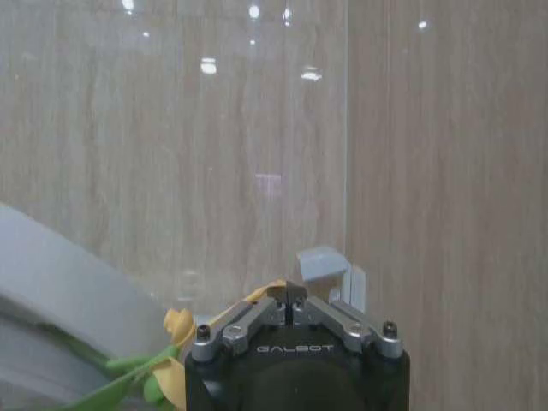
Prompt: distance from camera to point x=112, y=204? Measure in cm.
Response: 67.3 centimeters

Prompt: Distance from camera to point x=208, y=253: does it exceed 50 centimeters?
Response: yes

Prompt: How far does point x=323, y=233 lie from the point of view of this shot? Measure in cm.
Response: 71.9 centimeters

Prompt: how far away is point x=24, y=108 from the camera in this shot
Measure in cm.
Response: 64.9 centimeters

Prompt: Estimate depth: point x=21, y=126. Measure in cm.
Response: 64.9 centimeters

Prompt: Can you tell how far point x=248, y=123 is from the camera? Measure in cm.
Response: 69.9 centimeters

